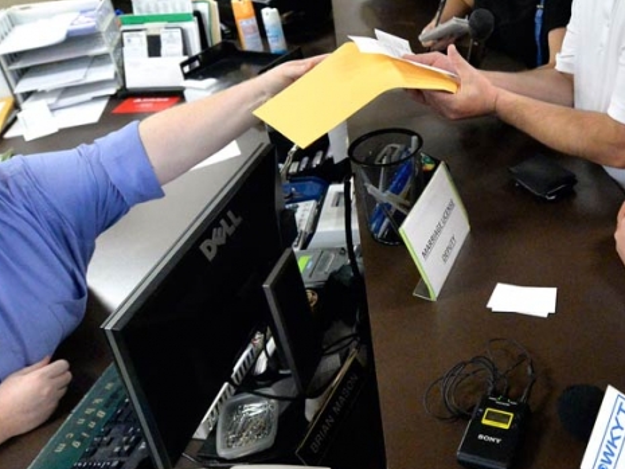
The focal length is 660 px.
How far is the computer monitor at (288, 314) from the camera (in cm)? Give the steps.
Edge pixels: (276, 263), (311, 382)
Physical size ≈ 19.7 cm
Size in pixels = √((311 − 276)² + (382 − 263)²) = 124 px
Depth = focal length × physical size / size in pixels = 660 × 19.7 / 124 = 104.9 cm
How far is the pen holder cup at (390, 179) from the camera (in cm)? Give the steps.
Edge pixels: (388, 128), (379, 242)
Physical size ≈ 22.4 cm
Size in pixels = √((388 − 379)² + (242 − 128)²) = 114 px
Depth = focal length × physical size / size in pixels = 660 × 22.4 / 114 = 129.7 cm
